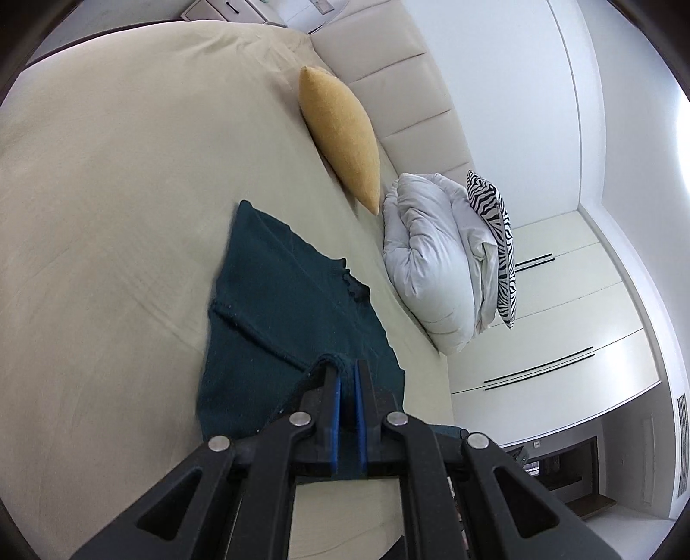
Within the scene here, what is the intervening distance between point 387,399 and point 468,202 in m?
0.955

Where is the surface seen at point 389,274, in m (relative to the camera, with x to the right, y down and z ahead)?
(0.132, -0.071, 0.784)

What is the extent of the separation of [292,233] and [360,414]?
1.010 ft

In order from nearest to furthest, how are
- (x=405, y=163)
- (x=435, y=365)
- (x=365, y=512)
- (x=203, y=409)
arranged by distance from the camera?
(x=203, y=409) → (x=365, y=512) → (x=435, y=365) → (x=405, y=163)

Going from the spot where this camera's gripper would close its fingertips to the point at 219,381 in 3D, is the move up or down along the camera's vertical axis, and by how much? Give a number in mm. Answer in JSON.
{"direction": "down", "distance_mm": 33}

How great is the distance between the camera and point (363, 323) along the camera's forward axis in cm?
50.3

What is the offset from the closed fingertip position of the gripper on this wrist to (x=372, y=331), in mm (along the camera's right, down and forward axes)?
(55, 33, 396)

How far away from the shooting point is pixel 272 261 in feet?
0.973

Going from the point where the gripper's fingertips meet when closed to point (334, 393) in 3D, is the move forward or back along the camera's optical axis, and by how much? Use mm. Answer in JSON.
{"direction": "back", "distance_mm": 37}

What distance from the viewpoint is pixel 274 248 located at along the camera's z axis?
305 mm

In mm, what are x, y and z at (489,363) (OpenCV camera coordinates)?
(1116, 505, 1792)

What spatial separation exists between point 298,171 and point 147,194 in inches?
12.31

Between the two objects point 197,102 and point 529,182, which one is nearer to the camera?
point 197,102

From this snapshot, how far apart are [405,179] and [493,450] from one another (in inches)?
37.75

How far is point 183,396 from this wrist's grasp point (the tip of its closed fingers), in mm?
132

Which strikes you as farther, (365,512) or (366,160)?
(366,160)

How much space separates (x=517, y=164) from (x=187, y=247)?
2375mm

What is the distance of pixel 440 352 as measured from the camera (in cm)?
111.7

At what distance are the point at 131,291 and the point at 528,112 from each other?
2357mm

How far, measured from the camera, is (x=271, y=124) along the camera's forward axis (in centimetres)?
38.3

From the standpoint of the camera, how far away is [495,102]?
50.16 inches

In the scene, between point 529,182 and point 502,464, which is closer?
point 502,464

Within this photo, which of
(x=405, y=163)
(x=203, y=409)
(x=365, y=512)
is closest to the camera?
(x=203, y=409)

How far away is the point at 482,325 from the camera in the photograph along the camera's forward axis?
1.010m

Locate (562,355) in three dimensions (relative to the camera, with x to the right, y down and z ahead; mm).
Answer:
(1646, 436, 1470)

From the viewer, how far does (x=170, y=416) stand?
0.147 m

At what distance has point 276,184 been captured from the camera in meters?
0.359
